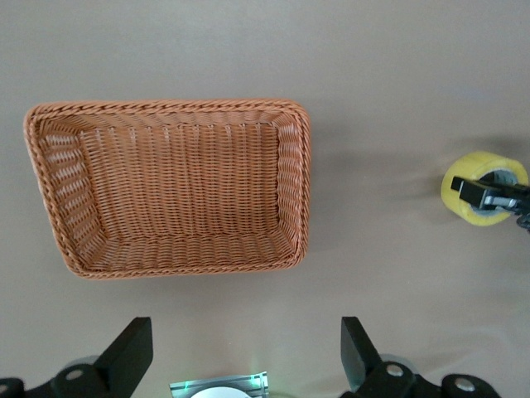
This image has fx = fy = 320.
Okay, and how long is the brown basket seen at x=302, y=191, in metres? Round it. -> 0.34
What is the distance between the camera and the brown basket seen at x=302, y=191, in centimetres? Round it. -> 43
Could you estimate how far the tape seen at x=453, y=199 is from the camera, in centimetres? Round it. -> 50
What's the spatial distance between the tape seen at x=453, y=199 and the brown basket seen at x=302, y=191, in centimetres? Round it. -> 25
